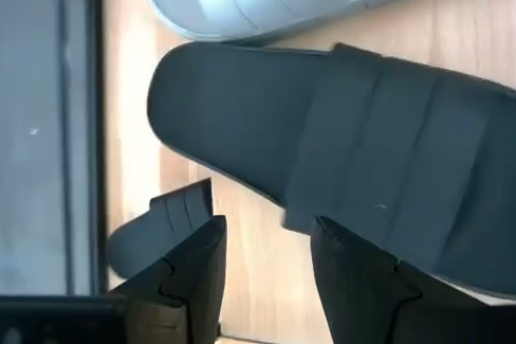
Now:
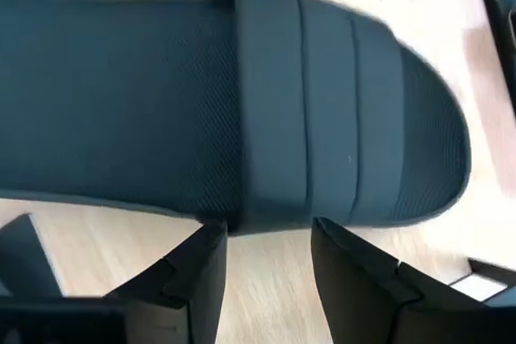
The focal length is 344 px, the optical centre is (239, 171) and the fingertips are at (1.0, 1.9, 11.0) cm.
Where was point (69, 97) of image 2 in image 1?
[232, 114]
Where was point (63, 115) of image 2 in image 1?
[228, 124]
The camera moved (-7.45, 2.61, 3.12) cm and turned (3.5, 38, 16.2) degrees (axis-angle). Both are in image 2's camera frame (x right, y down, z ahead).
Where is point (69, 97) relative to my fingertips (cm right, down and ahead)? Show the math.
Match in image 1: (232, 114)
Lens distortion: small
Without the rotation = (232, 114) rotated by (-3.5, -38, -16.2) degrees = (-56, 167)
Shift in x = -56 - 69 = -125 px
Pixels from centre = -56 - 239 = -295 px
Depth = (focal length * move right - pixels from centre * move ahead) / shift = (344 * (-7.45) - (-295) * 3.12) / (-125) = (-2562.8 - (-920.4)) / (-125) = -1642.4 / (-125) = 13.1 cm
Right of the camera = (x - centre x) * depth / focal length = (69 - 239) * 13.1 / 344 = -6.5 cm
Down from the camera = (y - centre y) * depth / focal length = (97 - 171) * 13.1 / 344 = -2.8 cm
From the fingertips = (right, down, depth) - fingertips = (-6.5, -2.8, 13.1) - (1.0, 1.9, 11.0) = (-7.5, -4.7, 2.1) cm
Between the fingers? no
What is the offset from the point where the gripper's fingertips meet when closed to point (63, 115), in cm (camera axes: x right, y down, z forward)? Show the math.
Match in image 1: (228, 124)
Lens distortion: small
Without the rotation = (228, 124) rotated by (-3.5, -38, -16.2) degrees = (-59, 181)
Shift in x = -59 - 63 = -122 px
Pixels from centre = -59 - 239 = -298 px
Depth = (focal length * move right - pixels from centre * move ahead) / shift = (344 * (-7.45) - (-298) * 3.12) / (-122) = (-2562.8 - (-929.76)) / (-122) = -1633.04 / (-122) = 13.4 cm
Right of the camera = (x - centre x) * depth / focal length = (63 - 239) * 13.4 / 344 = -6.9 cm
Down from the camera = (y - centre y) * depth / focal length = (115 - 171) * 13.4 / 344 = -2.2 cm
From the fingertips = (right, down, depth) - fingertips = (-6.9, -2.2, 13.4) - (1.0, 1.9, 11.0) = (-7.9, -4.1, 2.4) cm
Between the fingers? no
